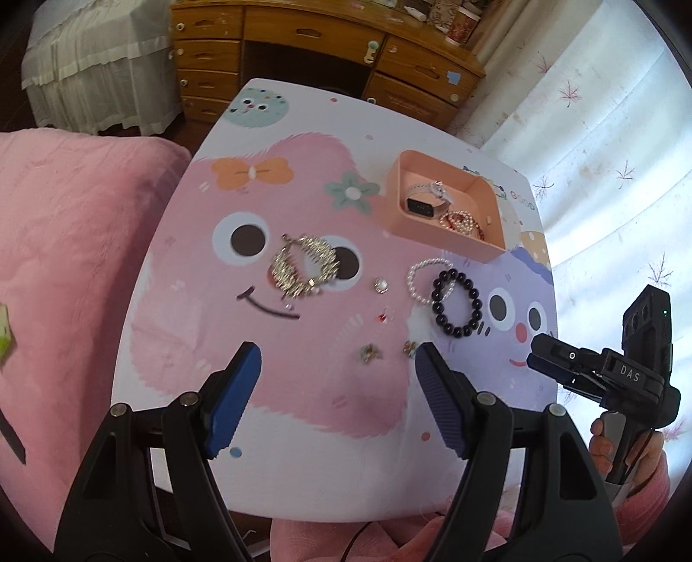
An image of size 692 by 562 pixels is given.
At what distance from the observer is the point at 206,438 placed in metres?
0.06

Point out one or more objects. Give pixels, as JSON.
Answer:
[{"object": "black bead bracelet", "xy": [457, 301]}, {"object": "overlapping pearl bracelet", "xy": [426, 277]}]

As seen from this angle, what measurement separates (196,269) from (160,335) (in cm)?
8.6

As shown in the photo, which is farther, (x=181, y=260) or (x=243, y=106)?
(x=243, y=106)

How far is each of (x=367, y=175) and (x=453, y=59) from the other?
0.68m

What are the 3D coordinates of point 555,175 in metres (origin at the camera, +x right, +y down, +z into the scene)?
(0.489, -0.217, 0.424)

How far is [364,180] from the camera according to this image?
36.8 cm

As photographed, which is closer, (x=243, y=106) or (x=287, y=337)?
(x=287, y=337)

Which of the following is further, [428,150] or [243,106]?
[428,150]

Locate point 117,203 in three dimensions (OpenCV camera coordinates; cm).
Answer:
(-46.4, -14.2, 39.8)

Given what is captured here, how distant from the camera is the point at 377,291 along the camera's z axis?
0.31m

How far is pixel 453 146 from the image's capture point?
1.522 feet

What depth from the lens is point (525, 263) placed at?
1.321 ft

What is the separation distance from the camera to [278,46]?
2.417ft

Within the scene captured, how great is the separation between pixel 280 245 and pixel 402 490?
337 millimetres

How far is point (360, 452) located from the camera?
0.795 ft

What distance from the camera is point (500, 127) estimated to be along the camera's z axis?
20.53 inches

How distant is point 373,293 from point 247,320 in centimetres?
14.6
